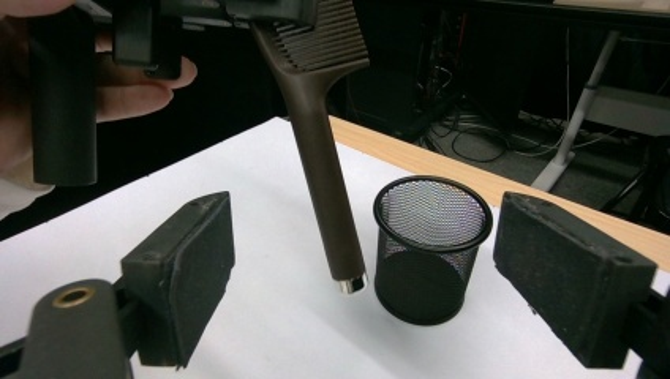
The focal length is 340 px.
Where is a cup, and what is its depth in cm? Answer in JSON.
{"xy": [433, 217], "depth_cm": 31.1}
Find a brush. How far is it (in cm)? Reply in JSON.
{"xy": [313, 54], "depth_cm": 16.0}
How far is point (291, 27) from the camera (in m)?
0.158
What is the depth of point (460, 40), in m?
1.884
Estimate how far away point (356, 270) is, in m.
0.183
